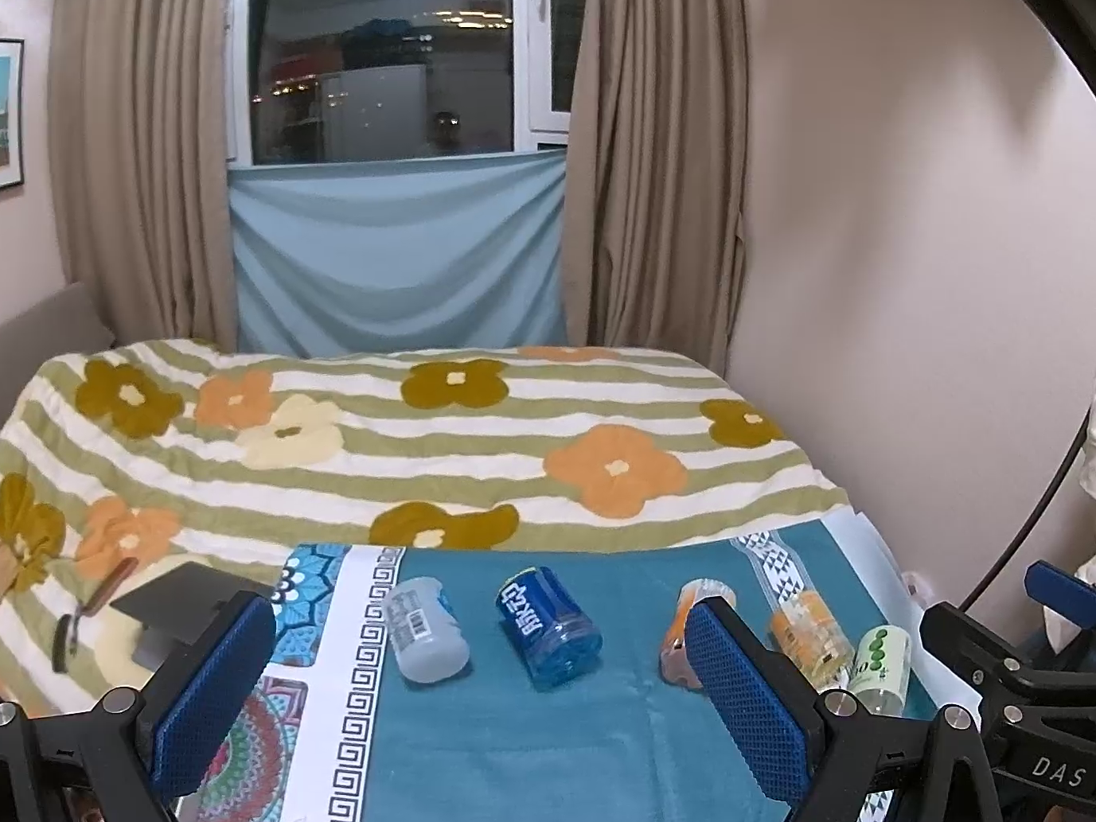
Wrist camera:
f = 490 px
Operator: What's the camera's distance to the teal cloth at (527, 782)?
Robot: 31.0cm, roughly.
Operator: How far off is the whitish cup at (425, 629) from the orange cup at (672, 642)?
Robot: Around 20.2cm, point to point.
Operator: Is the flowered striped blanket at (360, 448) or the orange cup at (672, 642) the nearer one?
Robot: The orange cup is nearer the lens.
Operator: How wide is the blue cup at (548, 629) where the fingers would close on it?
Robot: Roughly 6.4cm.
